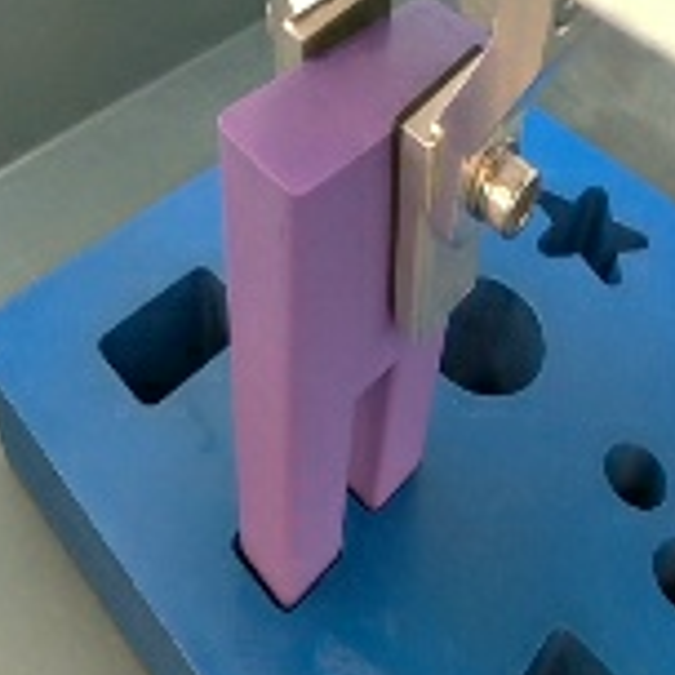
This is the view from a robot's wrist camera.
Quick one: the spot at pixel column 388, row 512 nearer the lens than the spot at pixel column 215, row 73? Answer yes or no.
yes
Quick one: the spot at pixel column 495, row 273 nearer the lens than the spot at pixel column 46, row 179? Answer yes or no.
yes
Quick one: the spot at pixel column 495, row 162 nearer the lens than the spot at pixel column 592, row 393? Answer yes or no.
yes
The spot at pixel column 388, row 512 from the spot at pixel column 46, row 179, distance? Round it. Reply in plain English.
The real-world distance between the spot at pixel column 388, row 512 and the spot at pixel column 46, row 179 is approximately 23 cm.
